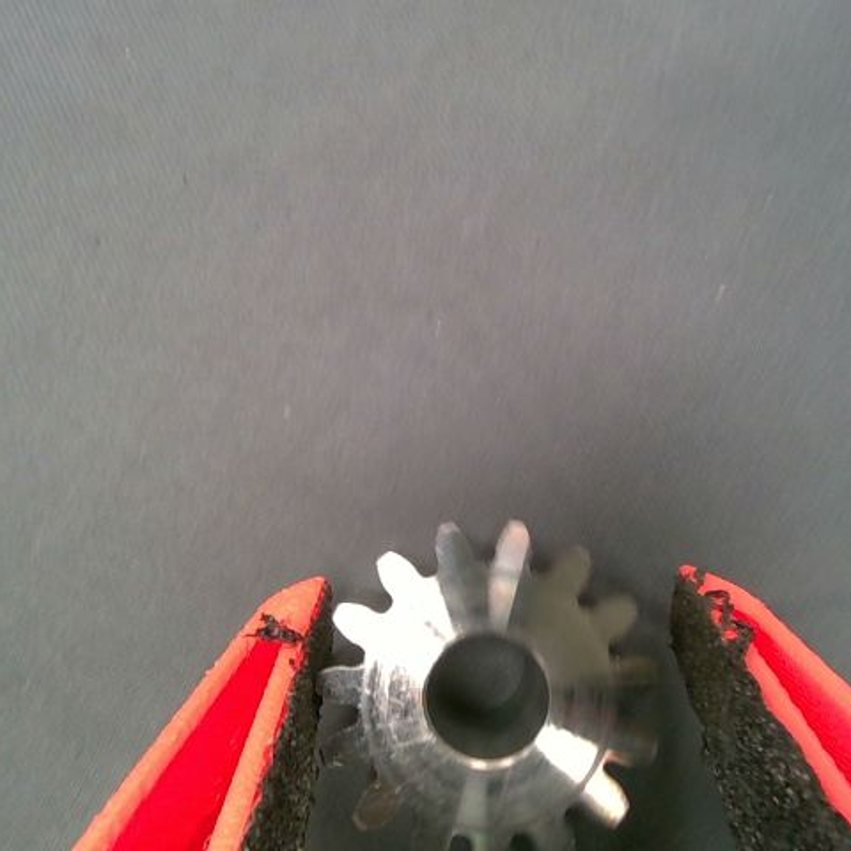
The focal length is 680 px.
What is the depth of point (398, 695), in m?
0.08
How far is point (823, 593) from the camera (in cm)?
11.4
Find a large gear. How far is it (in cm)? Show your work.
Location: (486, 681)
Edges: (322, 691), (625, 683)
Size in the image = √((625 − 322)² + (691 − 683)²) = 303 px
True size ≈ 3.7 cm
Distance from the camera = focal length × true size / size in the image = 680 × 3.7 / 303 = 8.3 cm
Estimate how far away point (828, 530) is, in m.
0.12
